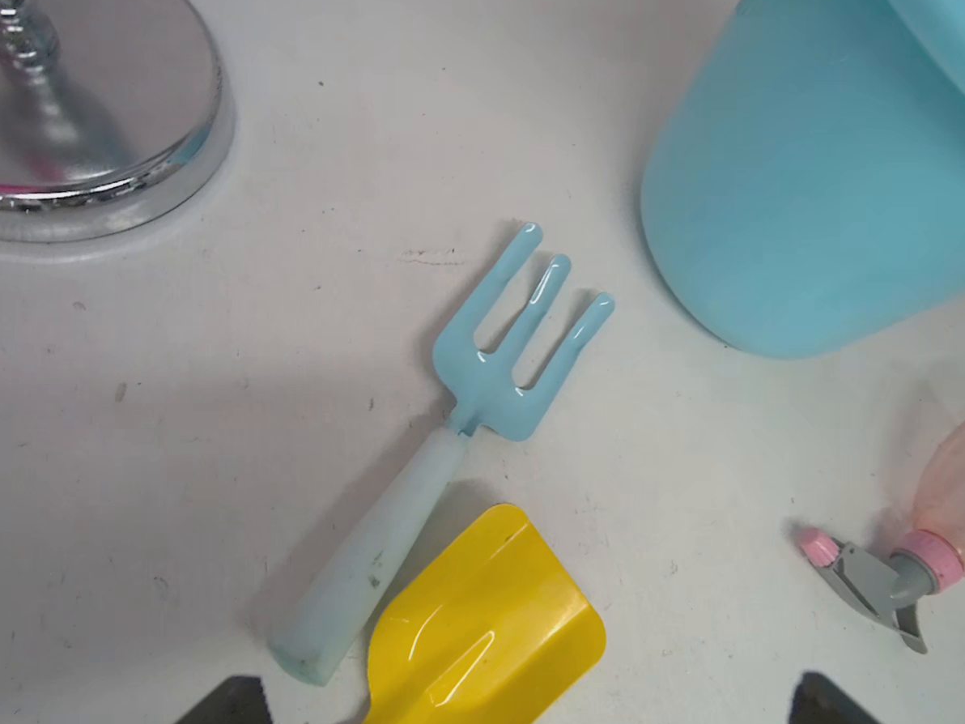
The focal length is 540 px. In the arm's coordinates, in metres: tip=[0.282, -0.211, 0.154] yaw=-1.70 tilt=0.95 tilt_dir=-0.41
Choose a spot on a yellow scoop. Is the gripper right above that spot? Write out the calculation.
Yellow scoop: at (482, 649)
Where the gripper would land: (365, 657)
Offset right in the image: about 0.046 m
Offset up in the image: about 0.002 m
Image right, in the arm's axes = (cos(yaw), sin(yaw)) = (cos(-1.70), sin(-1.70)) = (-0.129, -0.992)
Image up, in the arm's axes = (-sin(yaw), cos(yaw)) = (0.992, -0.129)
Move = offset right * image right + offset up * image up = 0.046 * (-0.129, -0.992) + 0.002 * (0.992, -0.129) = (-0.004, -0.046) m
Target = tip + move = (0.282, -0.211) + (-0.004, -0.046) = (0.278, -0.257) m
Distance to move = sqrt((-0.004)^2 + (-0.046)^2) = 0.046 m
Lined up (within 0.02 m)? 0.046 >= 0.02, so no
